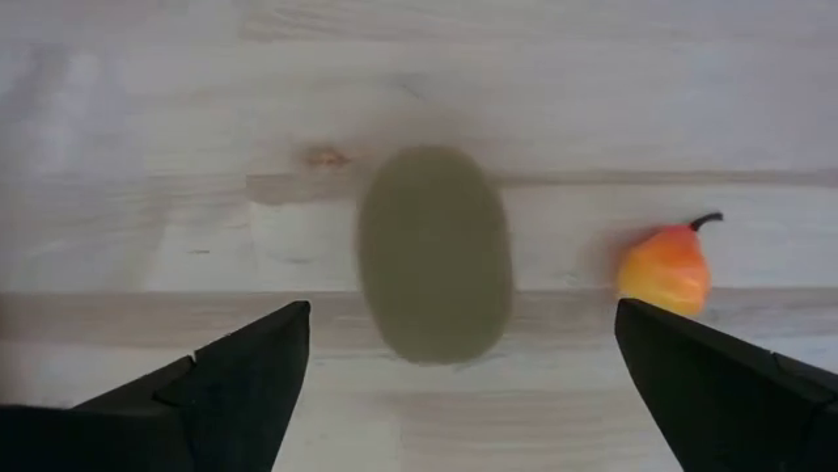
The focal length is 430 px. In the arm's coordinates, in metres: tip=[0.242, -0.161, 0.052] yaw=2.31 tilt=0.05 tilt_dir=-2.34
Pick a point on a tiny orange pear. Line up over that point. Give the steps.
Tiny orange pear: pixel (664, 268)
Where the gripper would land: (449, 246)
Offset right in the picture ≈ 0.073 m
Offset up in the picture ≈ -0.002 m
Picture right, in the arm's axes = (cos(yaw), sin(yaw)) = (cos(2.31), sin(2.31)) = (-0.674, 0.739)
Picture up, in the arm's axes = (-sin(yaw), cos(yaw)) = (-0.739, -0.674)
Move = offset right × picture right + offset up × picture up = 0.073 × (-0.674, 0.739) + (-0.002) × (-0.739, -0.674) = (-0.048, 0.055) m
Target = tip + move = (0.242, -0.161) + (-0.048, 0.055) = (0.194, -0.106) m
Length of the move = √((-0.048)² + 0.055²) = 0.073 m
Already lined up (within 0.02 m)? 0.073 ≥ 0.02, so no
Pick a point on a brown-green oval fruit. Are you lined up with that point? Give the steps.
Brown-green oval fruit: pixel (435, 256)
Where the gripper would land: (449, 246)
Offset right in the picture ≈ -0.006 m
Offset up in the picture ≈ -0.004 m
Picture right, in the arm's axes = (cos(yaw), sin(yaw)) = (cos(2.31), sin(2.31)) = (-0.674, 0.739)
Picture up, in the arm's axes = (-sin(yaw), cos(yaw)) = (-0.739, -0.674)
Move = offset right × picture right + offset up × picture up = -0.006 × (-0.674, 0.739) + (-0.004) × (-0.739, -0.674) = (0.007, -0.002) m
Target = tip + move = (0.242, -0.161) + (0.007, -0.002) = (0.249, -0.163) m
Length of the move = √(0.007² + (-0.002)²) = 0.007 m
Lined up (within 0.02 m)? 0.007 < 0.02, so yes
